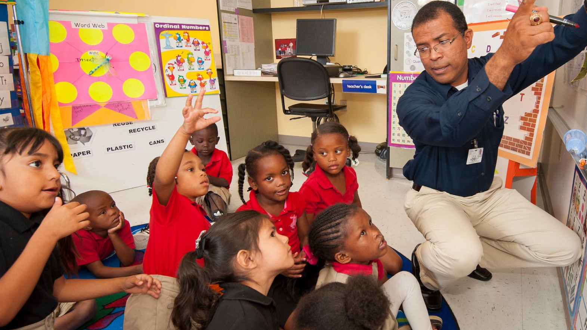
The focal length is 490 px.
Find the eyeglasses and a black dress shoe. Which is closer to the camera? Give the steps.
Eyeglasses: at (436, 48), depth ≈ 137.5 cm
Black dress shoe: at (426, 292), depth ≈ 158.1 cm
Depths: 137.5 < 158.1
Answer: eyeglasses
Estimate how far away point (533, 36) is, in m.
0.995
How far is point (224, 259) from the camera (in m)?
1.087
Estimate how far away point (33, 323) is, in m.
1.047
